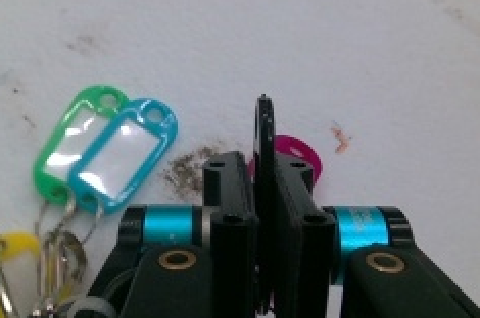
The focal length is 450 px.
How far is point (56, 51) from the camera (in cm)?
17.5
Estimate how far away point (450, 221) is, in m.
0.153
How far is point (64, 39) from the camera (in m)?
0.179
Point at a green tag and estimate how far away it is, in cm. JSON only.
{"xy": [97, 102], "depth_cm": 16.1}
